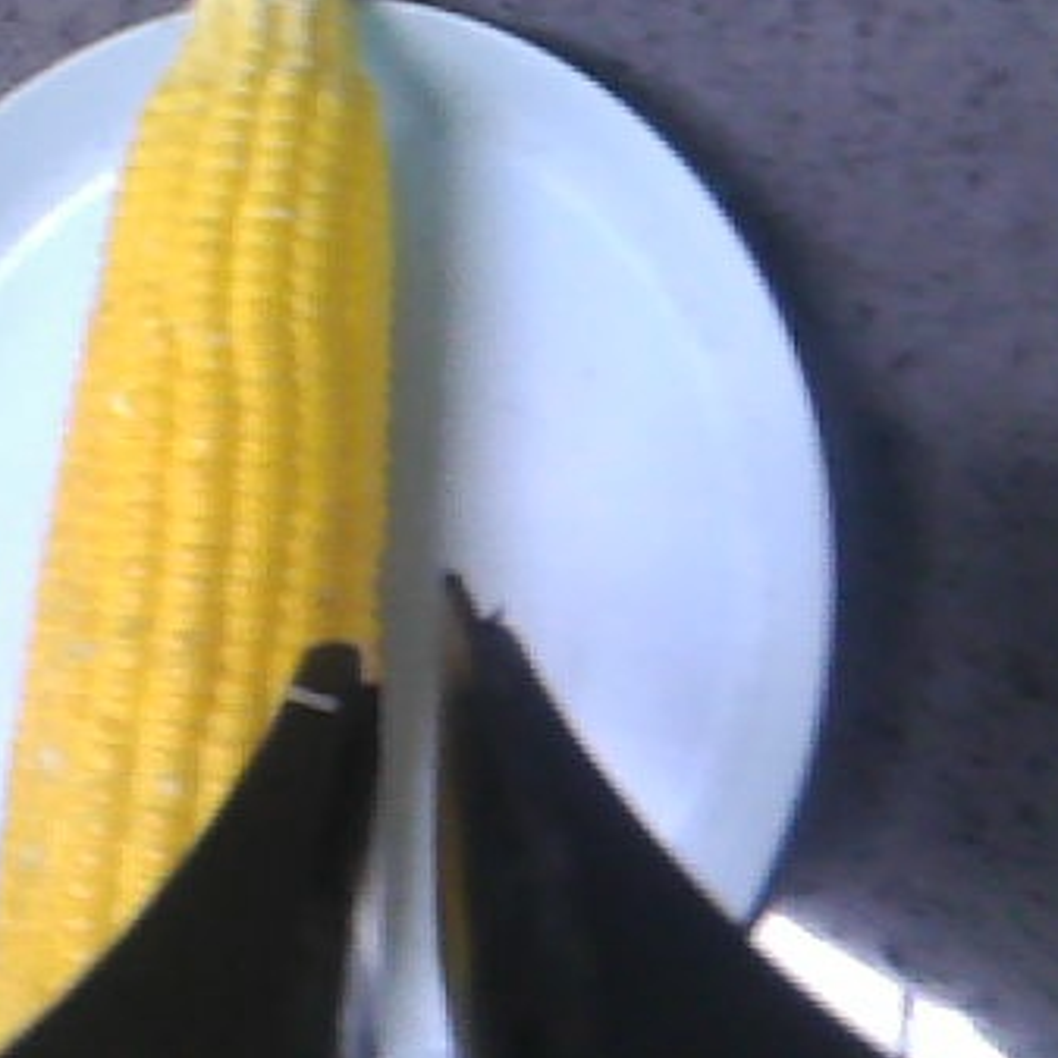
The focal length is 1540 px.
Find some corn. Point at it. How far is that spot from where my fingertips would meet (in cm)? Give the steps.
Where the fingertips would meet: at (425, 755), depth ≈ 11.7 cm
Corn: at (218, 500), depth ≈ 20.9 cm
Ahead = object depth - fingertip depth = 20.9 - 11.7 = 9.2 cm
Right of the fingertips ≈ -2.6 cm
Down from the fingertips ≈ -0.9 cm
Distance = √(ahead² + right² + down²) = √(9.2² + (-2.6)² + (-0.9)²) = 9.6 cm
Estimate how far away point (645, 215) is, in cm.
22.2
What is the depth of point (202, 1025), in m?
0.069
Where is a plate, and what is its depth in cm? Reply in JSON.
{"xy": [607, 453], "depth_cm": 22.9}
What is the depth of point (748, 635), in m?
0.211
